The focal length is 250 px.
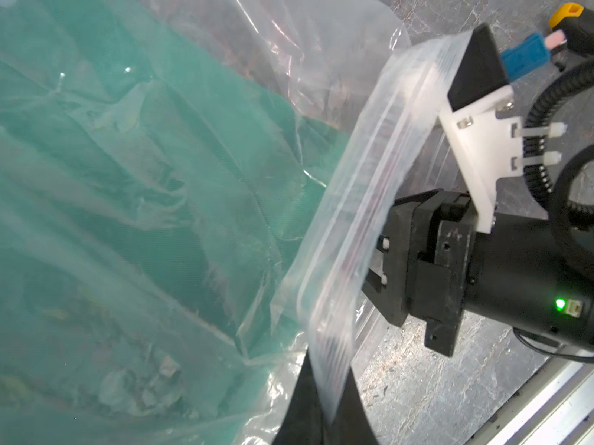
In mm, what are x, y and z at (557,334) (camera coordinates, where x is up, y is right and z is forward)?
(-49, 121, 105)

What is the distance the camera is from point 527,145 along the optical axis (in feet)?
0.346

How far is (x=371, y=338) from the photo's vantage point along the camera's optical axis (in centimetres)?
22.7

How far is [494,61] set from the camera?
9.8cm

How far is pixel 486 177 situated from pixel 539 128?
28 millimetres

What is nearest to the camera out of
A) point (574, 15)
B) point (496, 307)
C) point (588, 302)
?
point (588, 302)

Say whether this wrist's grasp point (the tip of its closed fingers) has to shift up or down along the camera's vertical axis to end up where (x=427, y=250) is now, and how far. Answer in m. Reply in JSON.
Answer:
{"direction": "up", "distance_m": 0.034}

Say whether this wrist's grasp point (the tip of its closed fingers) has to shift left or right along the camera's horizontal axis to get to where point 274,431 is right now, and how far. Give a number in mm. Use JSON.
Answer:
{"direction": "left", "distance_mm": 27}

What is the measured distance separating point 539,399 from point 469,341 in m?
0.077

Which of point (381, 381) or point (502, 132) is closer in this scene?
point (502, 132)

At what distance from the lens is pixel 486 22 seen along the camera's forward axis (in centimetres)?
27.9

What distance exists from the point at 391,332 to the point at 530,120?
0.616ft

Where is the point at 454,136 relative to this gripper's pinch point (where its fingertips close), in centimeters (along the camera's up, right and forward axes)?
(8.8, 6.7, 1.8)

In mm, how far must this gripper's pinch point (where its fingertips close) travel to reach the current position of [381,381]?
166

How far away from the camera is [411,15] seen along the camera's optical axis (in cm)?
28.3

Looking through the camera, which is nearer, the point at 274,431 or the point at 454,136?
the point at 454,136

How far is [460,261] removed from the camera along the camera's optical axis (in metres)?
0.116

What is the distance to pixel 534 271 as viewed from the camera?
10.9 centimetres

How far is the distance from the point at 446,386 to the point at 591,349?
0.147m

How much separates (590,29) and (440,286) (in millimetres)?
370

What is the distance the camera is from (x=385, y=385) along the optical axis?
220 millimetres

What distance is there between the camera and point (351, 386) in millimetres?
70

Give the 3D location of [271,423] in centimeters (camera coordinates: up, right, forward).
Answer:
(-16.0, -2.0, 21.8)

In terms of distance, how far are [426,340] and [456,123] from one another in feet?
0.355

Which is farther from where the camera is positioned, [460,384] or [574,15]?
[574,15]

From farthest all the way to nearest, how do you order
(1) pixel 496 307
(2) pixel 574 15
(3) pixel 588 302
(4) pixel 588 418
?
(2) pixel 574 15, (4) pixel 588 418, (1) pixel 496 307, (3) pixel 588 302

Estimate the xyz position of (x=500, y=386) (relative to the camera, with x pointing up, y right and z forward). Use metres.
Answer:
(-0.141, 0.187, 0.214)
